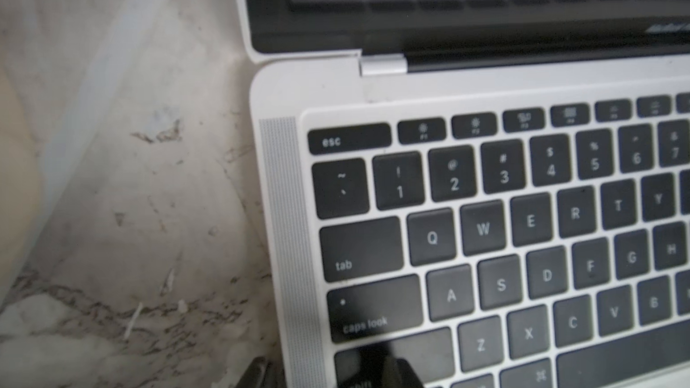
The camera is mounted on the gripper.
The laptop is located 0.104 m from the end effector's fingertips.
